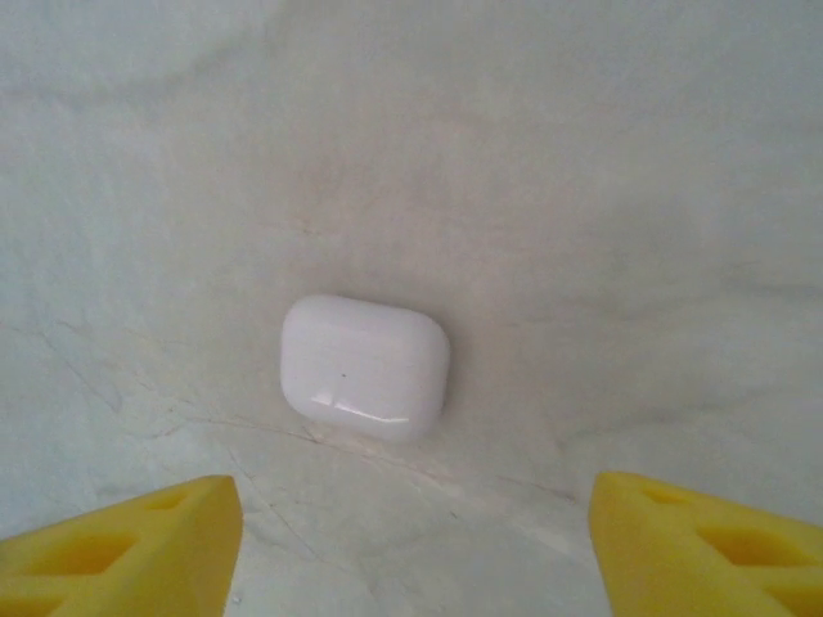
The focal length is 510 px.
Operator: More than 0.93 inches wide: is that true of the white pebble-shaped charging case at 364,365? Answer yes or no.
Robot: yes
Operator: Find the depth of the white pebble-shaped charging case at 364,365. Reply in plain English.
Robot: From the viewpoint of this photo, the white pebble-shaped charging case at 364,365 is 6.5 inches away.
